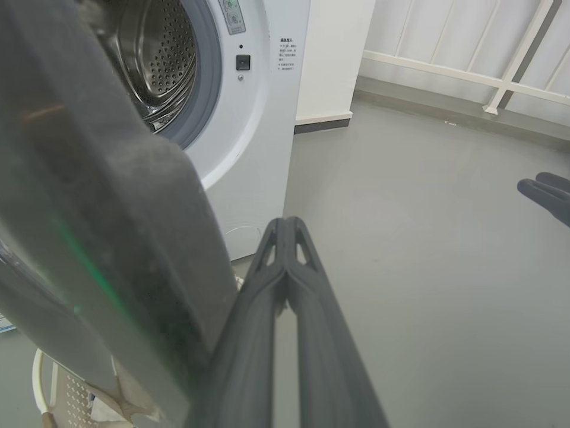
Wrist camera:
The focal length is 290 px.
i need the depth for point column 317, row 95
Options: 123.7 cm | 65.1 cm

123.7 cm

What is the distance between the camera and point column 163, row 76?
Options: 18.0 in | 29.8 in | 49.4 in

29.8 in

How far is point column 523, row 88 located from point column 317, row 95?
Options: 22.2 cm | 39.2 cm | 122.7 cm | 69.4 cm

122.7 cm

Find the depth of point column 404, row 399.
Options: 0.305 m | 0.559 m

0.559 m

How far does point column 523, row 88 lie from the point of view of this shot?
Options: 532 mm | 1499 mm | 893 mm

1499 mm

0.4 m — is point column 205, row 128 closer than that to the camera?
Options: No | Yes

No

